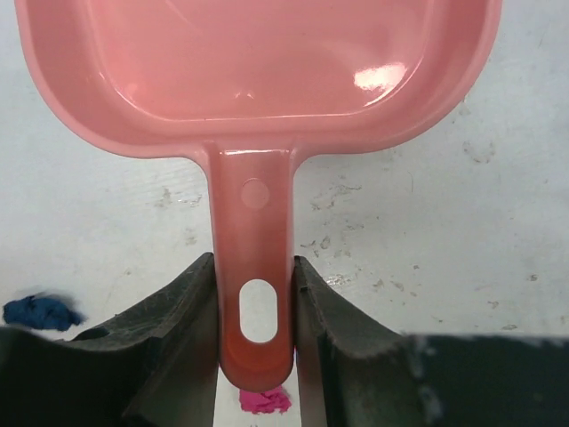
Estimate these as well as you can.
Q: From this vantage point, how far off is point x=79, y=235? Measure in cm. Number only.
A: 32.2
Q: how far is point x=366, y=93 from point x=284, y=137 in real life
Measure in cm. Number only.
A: 3.9
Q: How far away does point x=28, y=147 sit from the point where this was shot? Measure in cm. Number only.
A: 31.5
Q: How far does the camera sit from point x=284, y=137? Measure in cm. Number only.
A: 11.8
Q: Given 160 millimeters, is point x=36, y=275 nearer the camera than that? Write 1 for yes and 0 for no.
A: 0
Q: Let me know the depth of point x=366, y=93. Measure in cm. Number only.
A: 13.6
